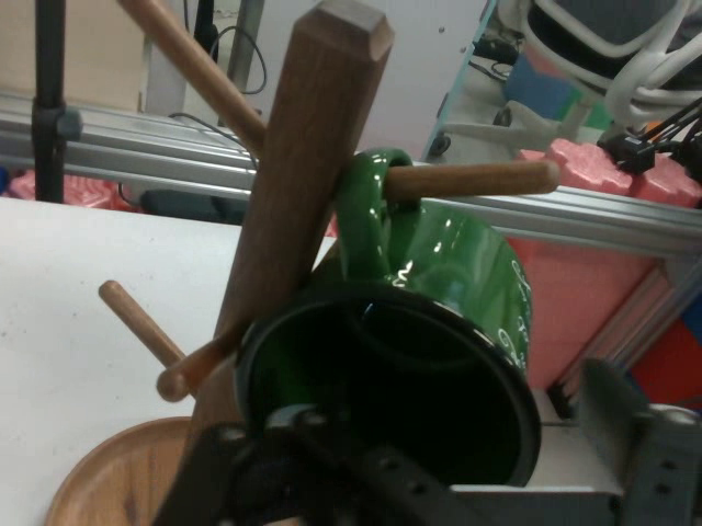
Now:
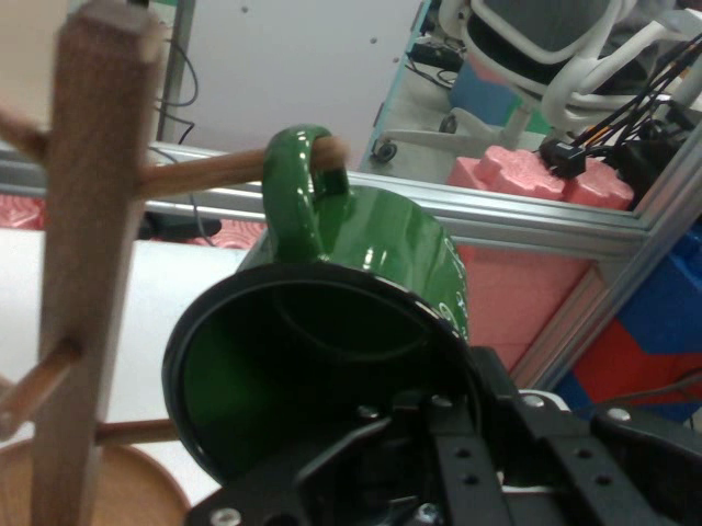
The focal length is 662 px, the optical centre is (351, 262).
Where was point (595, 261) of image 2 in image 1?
[661, 259]
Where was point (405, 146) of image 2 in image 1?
[458, 138]
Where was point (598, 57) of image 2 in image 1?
[666, 51]
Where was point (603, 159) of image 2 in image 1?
[670, 155]
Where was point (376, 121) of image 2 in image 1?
[440, 112]
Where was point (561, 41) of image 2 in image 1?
[627, 34]
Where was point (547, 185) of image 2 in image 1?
[615, 180]
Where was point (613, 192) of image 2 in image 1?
[682, 189]
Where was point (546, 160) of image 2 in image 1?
[613, 155]
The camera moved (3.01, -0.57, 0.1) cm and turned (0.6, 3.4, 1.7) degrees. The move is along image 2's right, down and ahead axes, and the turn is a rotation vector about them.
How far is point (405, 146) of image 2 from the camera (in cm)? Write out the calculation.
Match in image 1: (458, 138)
Lens distortion: small
Corrected for the turn = (458, 138) rotated by (-0.6, -3.4, -1.7) degrees = (414, 144)
Disparity in x = 414 - 405 = 9 px, too small to triangulate
Depth: about 223.4 cm
